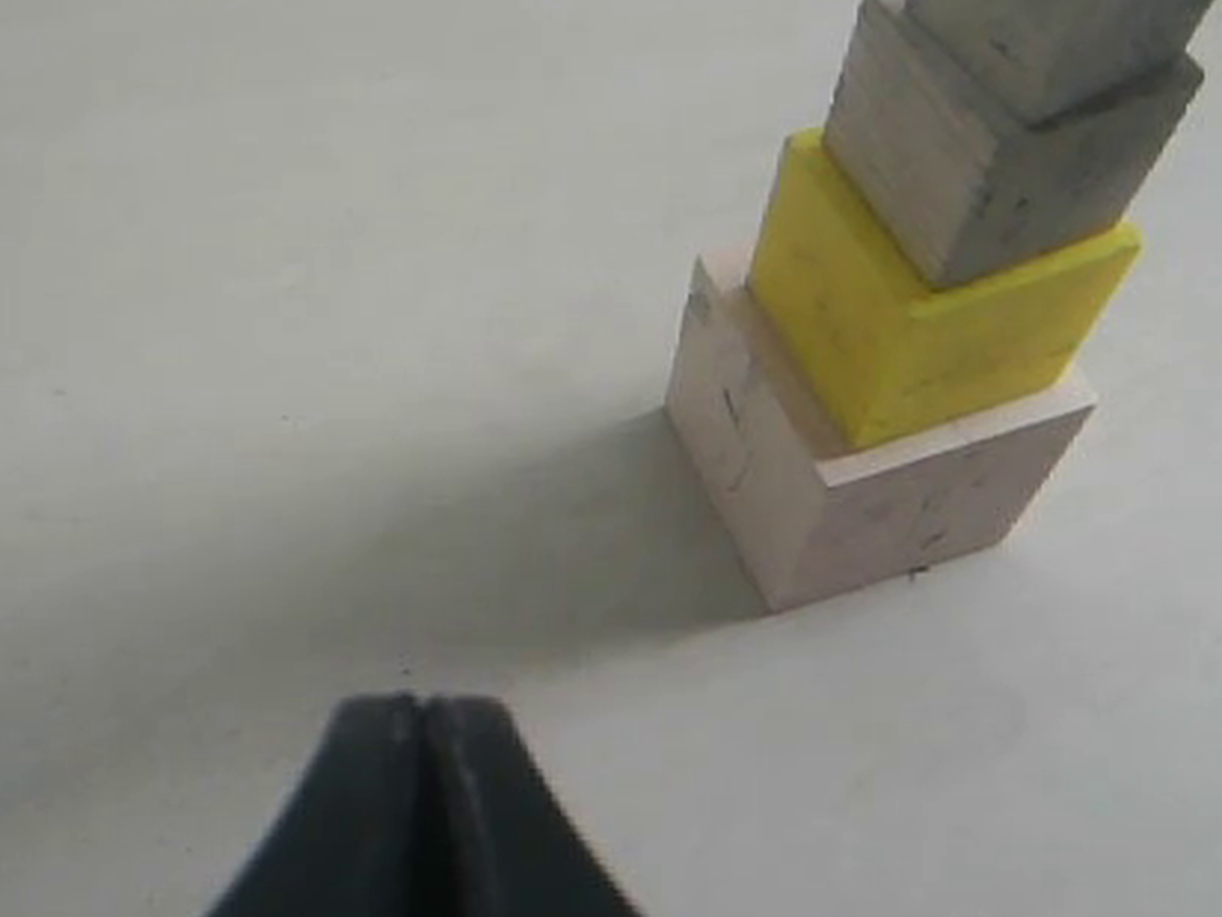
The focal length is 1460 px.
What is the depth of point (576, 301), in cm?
50.5
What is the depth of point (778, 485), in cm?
40.4
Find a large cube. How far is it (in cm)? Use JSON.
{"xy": [823, 514], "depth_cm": 38.4}
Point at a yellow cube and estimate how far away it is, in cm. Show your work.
Position in the image: (903, 357)
Opposite edges: (753, 264), (1069, 357)
Size in the image = sqrt((1069 - 753)**2 + (357 - 264)**2) = 329 px
True size ~ 8.1 cm
Depth = focal length * true size / size in the image = 1460 * 8.1 / 329 = 35.9 cm
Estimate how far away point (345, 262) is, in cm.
51.8
